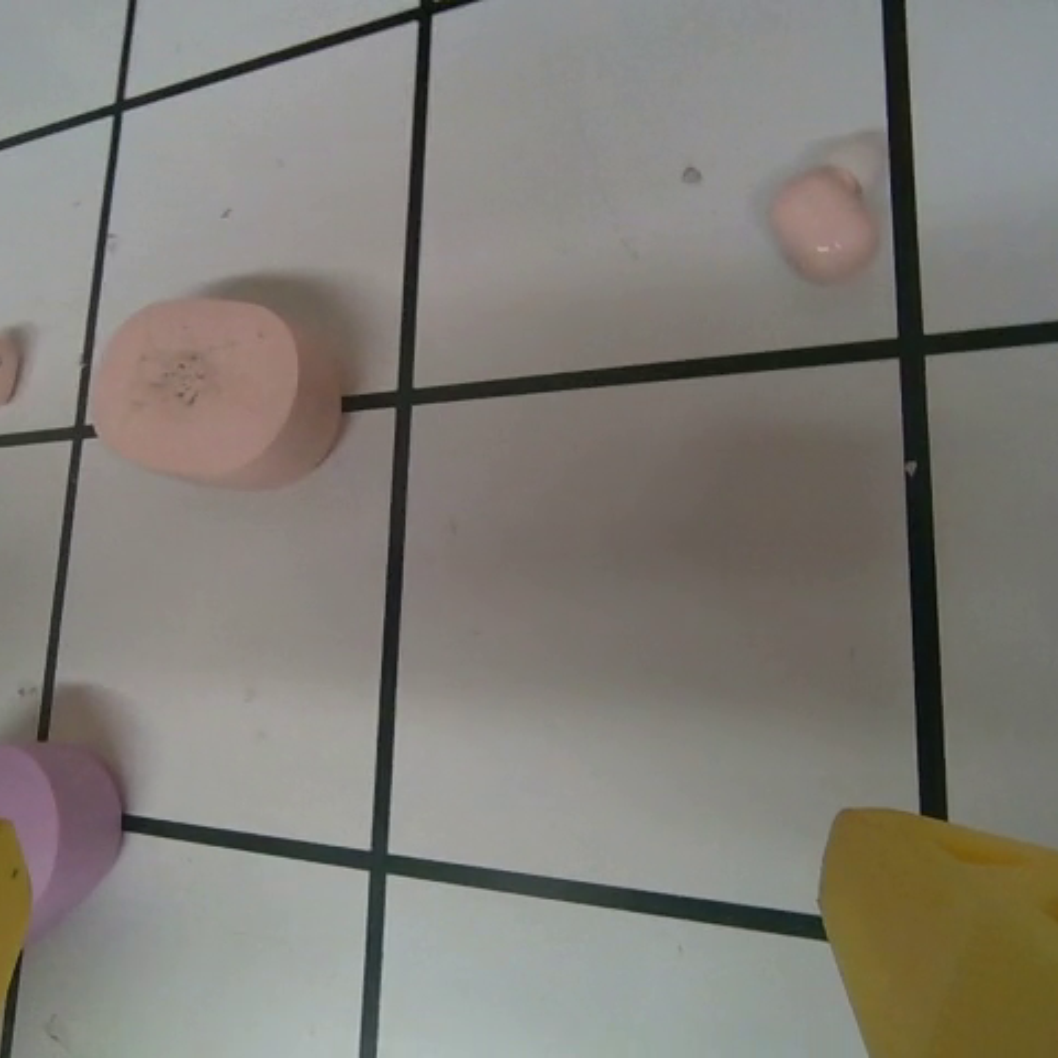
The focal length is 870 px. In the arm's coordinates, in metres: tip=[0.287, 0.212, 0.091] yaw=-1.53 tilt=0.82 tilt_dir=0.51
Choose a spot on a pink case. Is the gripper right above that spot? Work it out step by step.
Pink case: pixel (217, 391)
Where the gripper would land: (606, 814)
Offset right in the picture ≈ -0.069 m
Offset up in the picture ≈ 0.087 m
Picture right, in the arm's axes = (cos(yaw), sin(yaw)) = (cos(-1.53), sin(-1.53)) = (0.041, -0.999)
Picture up, in the arm's axes = (-sin(yaw), cos(yaw)) = (0.999, 0.041)
Move = offset right × picture right + offset up × picture up = -0.069 × (0.041, -0.999) + 0.087 × (0.999, 0.041) = (0.084, 0.072) m
Goal = tip + move = (0.287, 0.212) + (0.084, 0.072) = (0.371, 0.284) m
Length of the move = √(0.084² + 0.072²) = 0.111 m
Lined up (within 0.02 m)? 0.111 ≥ 0.02, so no
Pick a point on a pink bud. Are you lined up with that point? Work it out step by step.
Pink bud: pixel (821, 221)
Where the gripper would land: (606, 814)
Offset right in the picture ≈ 0.050 m
Offset up in the picture ≈ 0.101 m
Picture right, in the arm's axes = (cos(yaw), sin(yaw)) = (cos(-1.53), sin(-1.53)) = (0.041, -0.999)
Picture up, in the arm's axes = (-sin(yaw), cos(yaw)) = (0.999, 0.041)
Move = offset right × picture right + offset up × picture up = 0.050 × (0.041, -0.999) + 0.101 × (0.999, 0.041) = (0.103, -0.046) m
Goal = tip + move = (0.287, 0.212) + (0.103, -0.046) = (0.390, 0.166) m
Length of the move = √(0.103² + (-0.046)²) = 0.113 m
Lined up (within 0.02 m)? 0.113 ≥ 0.02, so no
